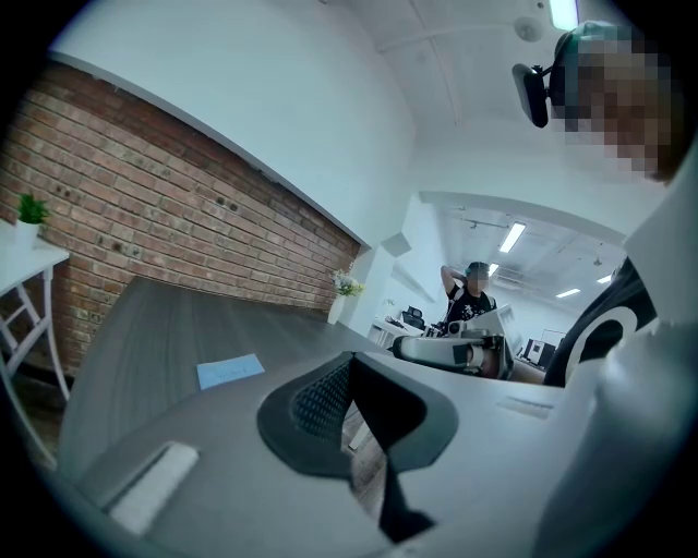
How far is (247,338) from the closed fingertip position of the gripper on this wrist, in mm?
550

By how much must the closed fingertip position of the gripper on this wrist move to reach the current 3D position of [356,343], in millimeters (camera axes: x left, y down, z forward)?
(-20, 313, 755)

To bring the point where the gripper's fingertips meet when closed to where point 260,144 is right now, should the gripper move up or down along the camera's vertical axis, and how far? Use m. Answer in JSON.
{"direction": "up", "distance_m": 0.624}

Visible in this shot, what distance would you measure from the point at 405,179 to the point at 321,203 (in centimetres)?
106.2

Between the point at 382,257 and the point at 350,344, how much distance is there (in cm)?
89.3

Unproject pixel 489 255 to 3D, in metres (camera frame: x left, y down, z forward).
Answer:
(-3.414, -0.535, 3.367)

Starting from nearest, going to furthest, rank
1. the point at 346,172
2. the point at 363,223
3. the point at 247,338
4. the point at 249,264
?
the point at 247,338, the point at 249,264, the point at 346,172, the point at 363,223

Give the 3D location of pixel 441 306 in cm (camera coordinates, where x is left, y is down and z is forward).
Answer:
(-273.9, 90.5, 461.5)

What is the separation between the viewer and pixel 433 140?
1.36 metres

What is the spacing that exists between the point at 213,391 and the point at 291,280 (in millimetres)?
831

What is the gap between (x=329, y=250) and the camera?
121.5 centimetres

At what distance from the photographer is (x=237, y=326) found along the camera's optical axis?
0.53 metres

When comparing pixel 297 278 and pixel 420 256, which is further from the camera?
pixel 420 256

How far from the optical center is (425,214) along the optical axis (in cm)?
224.2

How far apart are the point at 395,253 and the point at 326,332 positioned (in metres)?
1.07

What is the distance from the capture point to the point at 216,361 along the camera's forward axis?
32.2 cm

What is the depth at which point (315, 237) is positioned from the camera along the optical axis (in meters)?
1.08

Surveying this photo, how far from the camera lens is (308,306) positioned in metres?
1.20

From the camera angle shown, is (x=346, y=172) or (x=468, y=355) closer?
(x=468, y=355)

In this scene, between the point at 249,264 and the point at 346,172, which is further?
the point at 346,172

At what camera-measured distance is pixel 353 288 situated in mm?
1049

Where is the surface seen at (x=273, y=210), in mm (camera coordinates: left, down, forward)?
(420, -359, 808)

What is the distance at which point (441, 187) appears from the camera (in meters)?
1.24

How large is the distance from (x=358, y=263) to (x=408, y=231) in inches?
20.87

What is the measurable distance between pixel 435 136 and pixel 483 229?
7.017ft

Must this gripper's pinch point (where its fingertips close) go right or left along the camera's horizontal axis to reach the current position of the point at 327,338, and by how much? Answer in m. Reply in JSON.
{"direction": "left", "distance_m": 0.124}

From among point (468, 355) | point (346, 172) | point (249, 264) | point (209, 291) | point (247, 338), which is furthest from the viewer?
point (346, 172)
